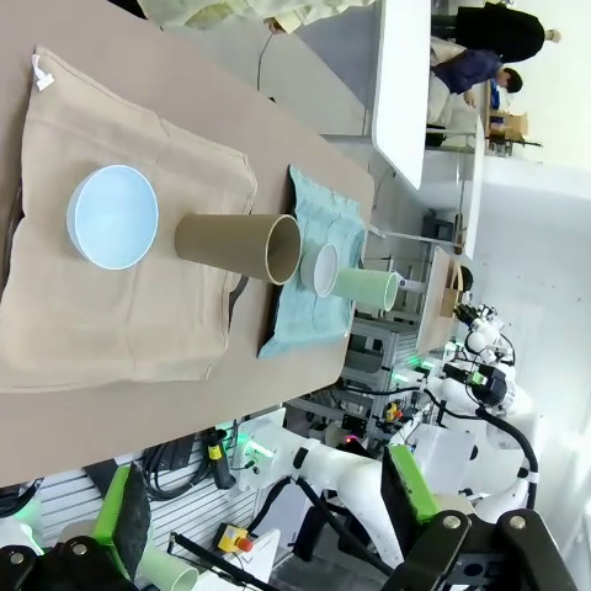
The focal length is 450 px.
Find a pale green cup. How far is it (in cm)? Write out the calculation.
Position in the image: (373, 288)
Edge pixels: (339, 275), (396, 293)
Size in pixels = sqrt((396 - 339)^2 + (293 - 275)^2) = 60 px
True size: about 13.8 cm
Distance from the camera = focal length * true size / size in pixels = 450 * 13.8 / 60 = 103.5 cm
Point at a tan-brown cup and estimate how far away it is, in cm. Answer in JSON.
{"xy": [257, 245], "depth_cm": 51.6}
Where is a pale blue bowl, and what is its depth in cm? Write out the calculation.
Position in the image: (113, 208)
Edge pixels: (112, 165), (112, 269)
Size in pixels = 269 - 165 = 104 px
True size: about 11.3 cm
Distance from the camera = focal length * true size / size in pixels = 450 * 11.3 / 104 = 48.9 cm
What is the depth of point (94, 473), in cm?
74.5
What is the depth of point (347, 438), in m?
3.067
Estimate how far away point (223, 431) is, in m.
1.022
